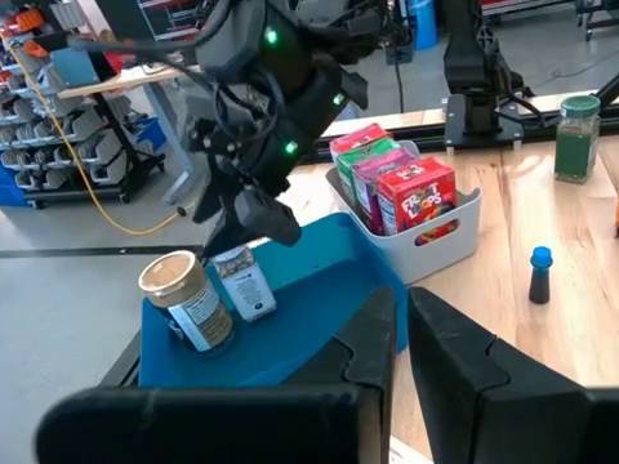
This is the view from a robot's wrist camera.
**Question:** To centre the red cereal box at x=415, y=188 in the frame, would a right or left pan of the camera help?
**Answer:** Right

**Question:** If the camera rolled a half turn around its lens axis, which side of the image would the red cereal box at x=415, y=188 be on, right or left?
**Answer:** Left

